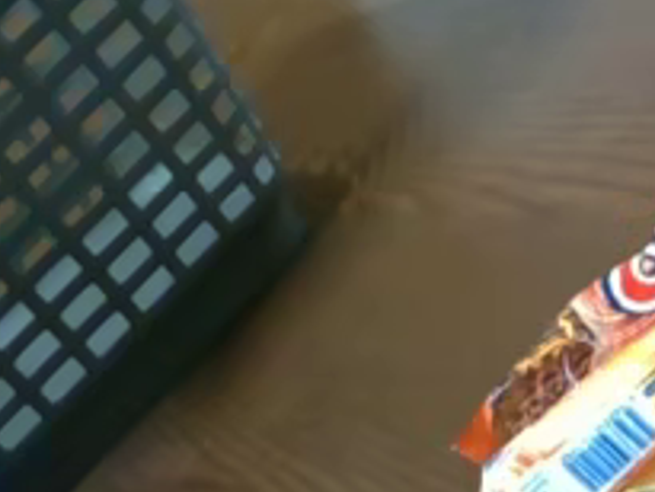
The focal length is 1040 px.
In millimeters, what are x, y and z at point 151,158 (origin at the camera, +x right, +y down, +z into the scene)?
(-94, -47, 556)

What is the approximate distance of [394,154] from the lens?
65.6 cm

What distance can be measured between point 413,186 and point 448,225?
61mm

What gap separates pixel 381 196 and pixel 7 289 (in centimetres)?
22.5

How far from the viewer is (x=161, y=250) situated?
56.6cm

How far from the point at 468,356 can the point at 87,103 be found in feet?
0.752

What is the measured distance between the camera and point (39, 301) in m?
0.528

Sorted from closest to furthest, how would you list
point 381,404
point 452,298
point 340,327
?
point 381,404 < point 452,298 < point 340,327

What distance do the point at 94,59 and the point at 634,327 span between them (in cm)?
29.4

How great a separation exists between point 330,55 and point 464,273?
42.3 cm

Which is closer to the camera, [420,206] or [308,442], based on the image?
[308,442]

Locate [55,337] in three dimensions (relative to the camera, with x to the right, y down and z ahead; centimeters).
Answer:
(-14.3, 4.8, 53.7)

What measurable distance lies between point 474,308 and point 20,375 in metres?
0.231

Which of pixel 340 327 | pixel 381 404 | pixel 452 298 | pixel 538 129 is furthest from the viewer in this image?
pixel 538 129

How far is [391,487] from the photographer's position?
41.1cm

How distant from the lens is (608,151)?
516mm

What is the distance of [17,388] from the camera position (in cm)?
52.7

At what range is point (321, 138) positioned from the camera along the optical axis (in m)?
0.752

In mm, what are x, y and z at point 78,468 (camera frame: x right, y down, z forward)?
(-138, 123, 559)

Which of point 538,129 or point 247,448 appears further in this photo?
point 538,129

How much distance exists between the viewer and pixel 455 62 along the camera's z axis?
0.714 m

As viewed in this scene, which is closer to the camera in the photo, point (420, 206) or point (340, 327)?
point (340, 327)

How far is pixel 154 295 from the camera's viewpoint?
0.570m
